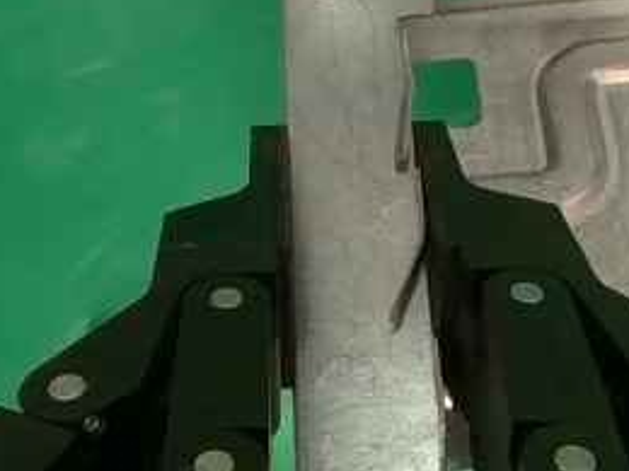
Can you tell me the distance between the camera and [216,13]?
0.840 feet

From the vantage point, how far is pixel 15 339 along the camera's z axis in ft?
0.836

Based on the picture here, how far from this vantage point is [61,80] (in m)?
0.266

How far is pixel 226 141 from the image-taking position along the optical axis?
24.8 cm

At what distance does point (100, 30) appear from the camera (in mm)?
266

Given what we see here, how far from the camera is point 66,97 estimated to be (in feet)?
0.868

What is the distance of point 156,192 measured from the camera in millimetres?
251

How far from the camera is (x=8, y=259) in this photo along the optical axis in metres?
0.260

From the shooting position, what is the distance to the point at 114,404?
0.351 ft

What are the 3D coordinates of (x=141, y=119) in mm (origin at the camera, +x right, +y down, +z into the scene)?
(-43, -29, 256)

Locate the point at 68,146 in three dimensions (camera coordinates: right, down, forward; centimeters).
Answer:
(-6.2, -2.3, 26.1)
